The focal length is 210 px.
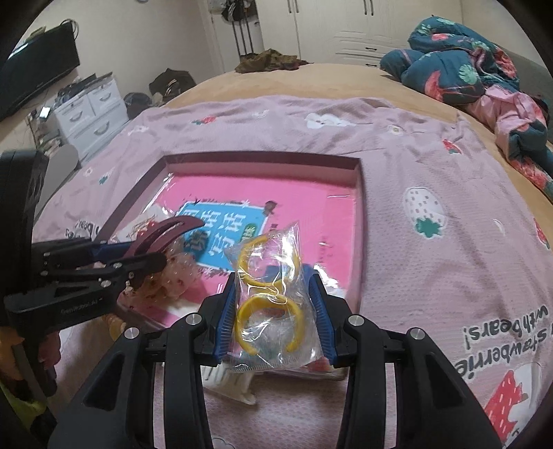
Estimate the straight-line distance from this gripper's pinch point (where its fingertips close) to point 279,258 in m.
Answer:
0.017

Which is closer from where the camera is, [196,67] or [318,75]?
[318,75]

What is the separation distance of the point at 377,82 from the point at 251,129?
0.763m

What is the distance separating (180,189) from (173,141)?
0.560 ft

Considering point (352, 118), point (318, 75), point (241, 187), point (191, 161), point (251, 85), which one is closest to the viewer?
point (241, 187)

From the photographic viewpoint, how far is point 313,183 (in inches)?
10.35

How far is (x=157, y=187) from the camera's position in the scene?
0.305 metres

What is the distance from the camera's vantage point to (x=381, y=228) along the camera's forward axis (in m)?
0.198

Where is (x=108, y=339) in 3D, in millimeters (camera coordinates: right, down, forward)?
(-177, 120, 149)

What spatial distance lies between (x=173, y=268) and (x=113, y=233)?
5.98 inches

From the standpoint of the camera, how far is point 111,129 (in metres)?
1.044

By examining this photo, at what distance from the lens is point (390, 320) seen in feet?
0.470

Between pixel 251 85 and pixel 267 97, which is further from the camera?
pixel 251 85

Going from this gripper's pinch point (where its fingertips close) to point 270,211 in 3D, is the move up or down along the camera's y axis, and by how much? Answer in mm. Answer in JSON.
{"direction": "up", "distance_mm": 54}

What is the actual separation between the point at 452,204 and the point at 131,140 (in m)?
0.743

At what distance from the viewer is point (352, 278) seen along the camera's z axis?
172 millimetres

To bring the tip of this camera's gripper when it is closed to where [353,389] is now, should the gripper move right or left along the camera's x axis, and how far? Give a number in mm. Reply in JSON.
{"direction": "right", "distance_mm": 22}

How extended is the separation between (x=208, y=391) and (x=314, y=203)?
221mm

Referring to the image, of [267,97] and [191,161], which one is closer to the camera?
[191,161]

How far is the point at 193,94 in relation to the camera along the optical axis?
0.821m

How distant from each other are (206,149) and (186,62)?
9.042 feet

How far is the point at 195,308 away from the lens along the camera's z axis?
0.581 feet

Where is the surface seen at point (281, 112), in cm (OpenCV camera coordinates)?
(1.6, -24.6, 41.0)

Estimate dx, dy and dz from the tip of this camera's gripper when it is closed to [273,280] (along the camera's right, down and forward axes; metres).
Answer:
(-0.002, -0.006, -0.010)

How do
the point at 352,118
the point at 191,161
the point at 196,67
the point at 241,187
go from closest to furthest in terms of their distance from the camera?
the point at 241,187 → the point at 191,161 → the point at 352,118 → the point at 196,67

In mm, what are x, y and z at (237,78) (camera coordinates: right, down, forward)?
(-199, -796, 927)

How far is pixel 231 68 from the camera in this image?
2541 millimetres
